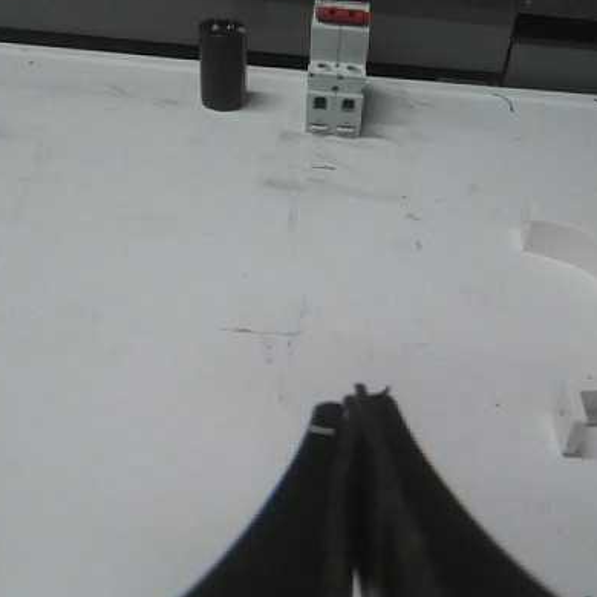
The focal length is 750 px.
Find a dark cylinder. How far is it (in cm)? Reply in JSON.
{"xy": [221, 35], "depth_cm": 46.7}
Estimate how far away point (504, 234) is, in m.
0.413
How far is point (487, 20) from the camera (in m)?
0.540
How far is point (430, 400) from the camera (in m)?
0.313
